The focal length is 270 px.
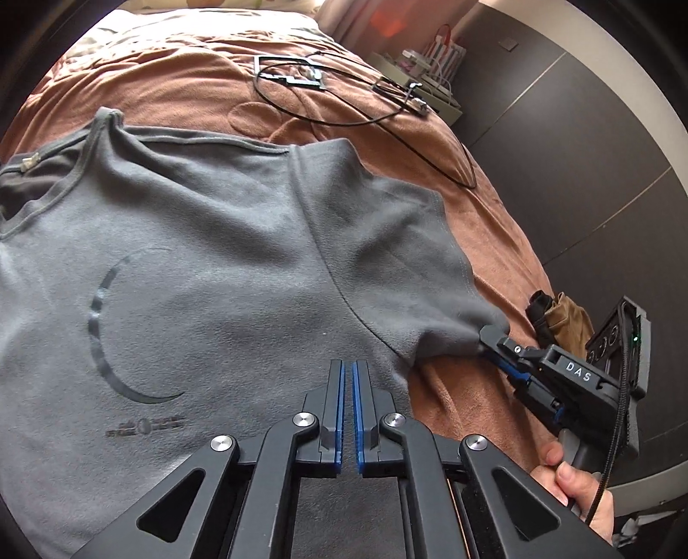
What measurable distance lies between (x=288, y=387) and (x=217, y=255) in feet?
0.291

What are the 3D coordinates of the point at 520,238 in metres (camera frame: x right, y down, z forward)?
(0.314, -0.105, 0.392)

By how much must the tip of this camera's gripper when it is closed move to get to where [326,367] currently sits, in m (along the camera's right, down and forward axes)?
(-0.010, 0.003, 0.011)

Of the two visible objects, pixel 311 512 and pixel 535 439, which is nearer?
pixel 311 512

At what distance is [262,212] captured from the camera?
6.70 inches

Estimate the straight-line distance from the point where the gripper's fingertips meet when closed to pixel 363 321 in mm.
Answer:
39

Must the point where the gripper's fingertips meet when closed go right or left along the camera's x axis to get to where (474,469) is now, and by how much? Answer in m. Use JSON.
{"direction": "right", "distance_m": 0.034}

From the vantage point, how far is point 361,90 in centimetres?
27.7

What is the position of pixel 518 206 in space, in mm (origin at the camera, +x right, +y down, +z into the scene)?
(841, -444, 1034)

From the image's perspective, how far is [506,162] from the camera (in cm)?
99.7

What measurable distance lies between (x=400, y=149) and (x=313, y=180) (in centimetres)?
14.7

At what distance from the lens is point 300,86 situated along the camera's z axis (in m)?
0.235

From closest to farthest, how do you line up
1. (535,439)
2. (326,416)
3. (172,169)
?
(326,416), (172,169), (535,439)

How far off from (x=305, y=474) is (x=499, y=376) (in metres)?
0.202

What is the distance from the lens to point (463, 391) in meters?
0.180

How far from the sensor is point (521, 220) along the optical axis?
1.048 metres

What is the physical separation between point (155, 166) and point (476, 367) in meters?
0.303

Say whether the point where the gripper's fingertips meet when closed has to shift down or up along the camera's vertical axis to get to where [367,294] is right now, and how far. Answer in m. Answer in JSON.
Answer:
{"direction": "up", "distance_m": 0.037}

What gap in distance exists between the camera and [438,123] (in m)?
0.319

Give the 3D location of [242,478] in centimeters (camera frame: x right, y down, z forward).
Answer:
(-3.1, 5.4, 6.1)

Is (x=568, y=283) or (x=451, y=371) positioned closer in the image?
(x=451, y=371)

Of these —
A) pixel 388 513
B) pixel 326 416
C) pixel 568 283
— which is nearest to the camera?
pixel 326 416

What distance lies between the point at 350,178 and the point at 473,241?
164 mm

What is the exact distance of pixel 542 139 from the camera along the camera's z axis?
2.645 feet

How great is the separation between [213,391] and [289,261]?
0.089 m

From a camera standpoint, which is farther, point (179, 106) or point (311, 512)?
point (179, 106)

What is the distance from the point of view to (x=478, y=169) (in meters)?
0.391
